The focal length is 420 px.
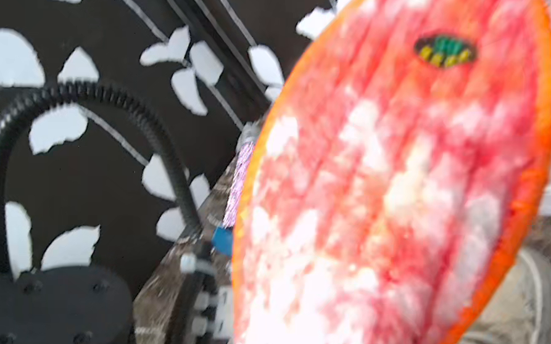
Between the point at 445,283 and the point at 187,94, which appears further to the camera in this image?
the point at 187,94

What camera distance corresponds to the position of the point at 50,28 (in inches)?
26.98

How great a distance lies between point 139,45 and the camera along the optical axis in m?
0.77

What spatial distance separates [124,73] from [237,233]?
2.334ft

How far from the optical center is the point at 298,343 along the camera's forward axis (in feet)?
0.27

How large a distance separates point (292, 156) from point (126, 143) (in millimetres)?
704

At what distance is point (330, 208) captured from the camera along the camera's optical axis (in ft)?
0.30

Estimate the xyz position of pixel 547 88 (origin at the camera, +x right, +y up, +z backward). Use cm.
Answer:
(6.5, 1.9, -9.5)

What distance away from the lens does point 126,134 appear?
29.80 inches

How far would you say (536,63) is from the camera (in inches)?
3.84

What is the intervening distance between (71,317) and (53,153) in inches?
22.73

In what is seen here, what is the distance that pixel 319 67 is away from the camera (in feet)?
0.37

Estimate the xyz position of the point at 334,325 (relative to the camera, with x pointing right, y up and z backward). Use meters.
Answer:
(0.012, -0.028, -0.079)

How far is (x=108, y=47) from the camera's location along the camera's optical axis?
0.74 metres

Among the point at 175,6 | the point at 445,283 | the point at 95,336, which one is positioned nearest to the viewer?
the point at 445,283

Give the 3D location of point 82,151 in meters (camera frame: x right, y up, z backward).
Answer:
(-0.309, 0.027, -0.714)

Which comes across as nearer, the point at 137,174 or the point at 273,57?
the point at 137,174

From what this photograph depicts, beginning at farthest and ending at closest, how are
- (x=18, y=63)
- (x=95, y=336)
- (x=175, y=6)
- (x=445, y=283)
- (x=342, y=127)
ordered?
1. (x=175, y=6)
2. (x=18, y=63)
3. (x=95, y=336)
4. (x=342, y=127)
5. (x=445, y=283)

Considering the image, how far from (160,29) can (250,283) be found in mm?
774

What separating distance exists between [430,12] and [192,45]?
77.1 cm

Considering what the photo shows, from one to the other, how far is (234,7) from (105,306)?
0.71 m

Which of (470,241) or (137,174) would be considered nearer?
(470,241)

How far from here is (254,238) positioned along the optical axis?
98mm
